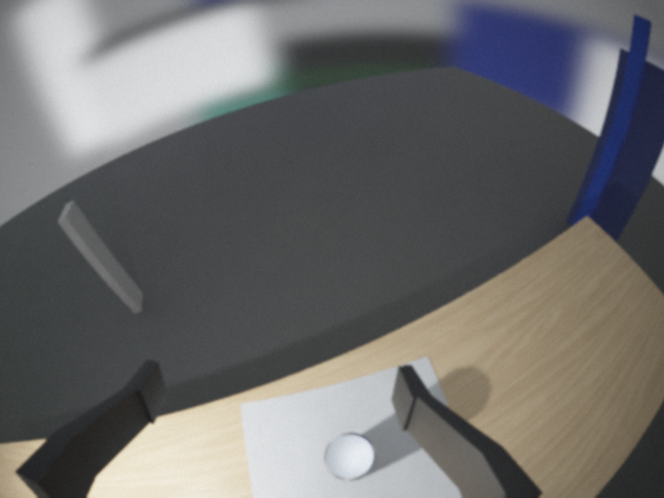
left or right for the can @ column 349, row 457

right

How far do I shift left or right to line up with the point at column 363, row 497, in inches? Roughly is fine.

right by 4

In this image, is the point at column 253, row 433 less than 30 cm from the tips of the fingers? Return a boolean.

false

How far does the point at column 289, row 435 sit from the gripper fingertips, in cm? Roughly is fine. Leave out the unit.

42

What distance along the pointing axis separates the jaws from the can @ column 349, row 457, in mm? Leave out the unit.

129

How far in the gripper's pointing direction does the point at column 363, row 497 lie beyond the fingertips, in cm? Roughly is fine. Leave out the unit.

13

